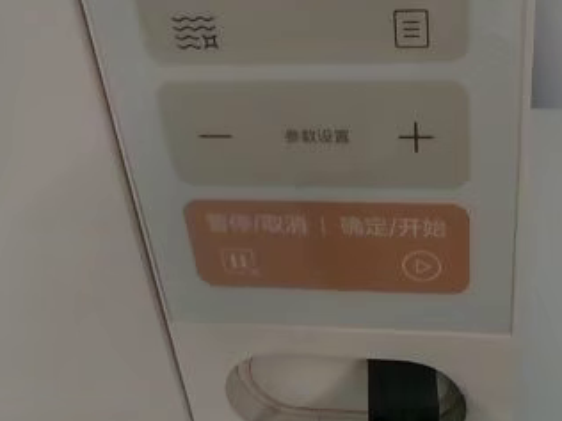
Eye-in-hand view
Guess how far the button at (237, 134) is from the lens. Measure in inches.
It's roughly 5.3 in from the lens.
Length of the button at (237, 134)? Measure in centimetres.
Looks like 5.9 cm.
